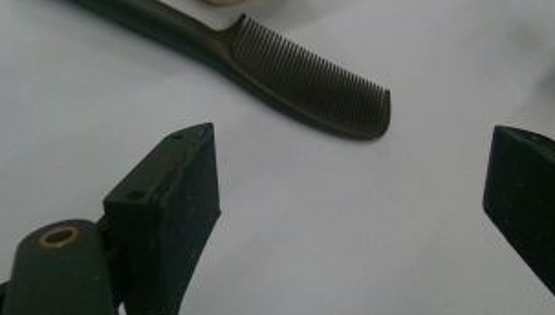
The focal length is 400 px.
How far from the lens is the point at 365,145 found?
0.752 ft

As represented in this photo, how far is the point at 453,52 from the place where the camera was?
301 millimetres

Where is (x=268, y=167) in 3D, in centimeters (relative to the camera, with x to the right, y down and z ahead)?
(-0.4, 0.5, 20.2)

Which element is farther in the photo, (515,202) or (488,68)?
(488,68)

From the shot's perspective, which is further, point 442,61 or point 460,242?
point 442,61

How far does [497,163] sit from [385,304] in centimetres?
11.7

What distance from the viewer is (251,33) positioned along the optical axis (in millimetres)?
230

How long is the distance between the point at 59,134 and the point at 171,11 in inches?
3.20

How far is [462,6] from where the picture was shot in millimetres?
336

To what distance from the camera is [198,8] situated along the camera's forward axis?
23.5 cm

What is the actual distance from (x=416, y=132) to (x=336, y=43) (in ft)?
0.26

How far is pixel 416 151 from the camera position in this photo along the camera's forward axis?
9.46 inches

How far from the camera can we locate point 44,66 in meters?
0.19

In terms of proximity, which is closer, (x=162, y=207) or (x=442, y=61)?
(x=162, y=207)

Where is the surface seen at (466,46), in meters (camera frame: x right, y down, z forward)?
(0.155, -0.091, 0.311)

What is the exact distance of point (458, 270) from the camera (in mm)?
210
